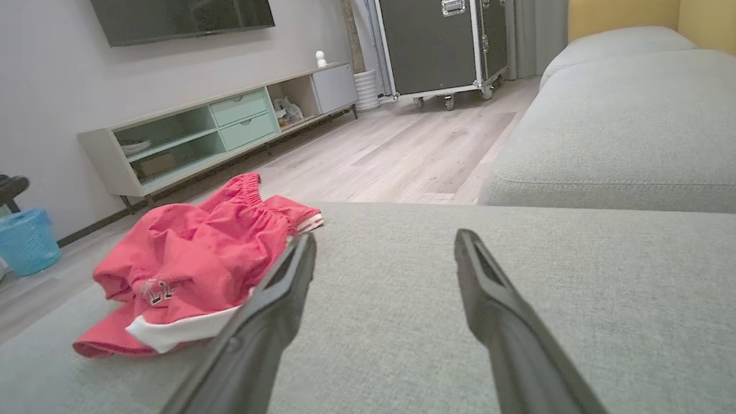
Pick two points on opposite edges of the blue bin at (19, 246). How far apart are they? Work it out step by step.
Real size ≈ 26.9 cm
Endpoints: (9, 215), (29, 274)
Size in pixels = √((29 − 9)² + (274 − 215)²) = 62 px
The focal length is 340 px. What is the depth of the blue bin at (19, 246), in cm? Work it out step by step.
Distance from the camera = focal length × real size ÷ size in pixels = 340 × 26.9 ÷ 62 = 147.5 cm
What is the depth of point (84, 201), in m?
1.76
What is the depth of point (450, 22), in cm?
230.2
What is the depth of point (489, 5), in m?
2.44
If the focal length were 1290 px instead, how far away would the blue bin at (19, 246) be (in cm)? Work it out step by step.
Distance from the camera = focal length × real size ÷ size in pixels = 1290 × 26.9 ÷ 62 = 559.7 cm
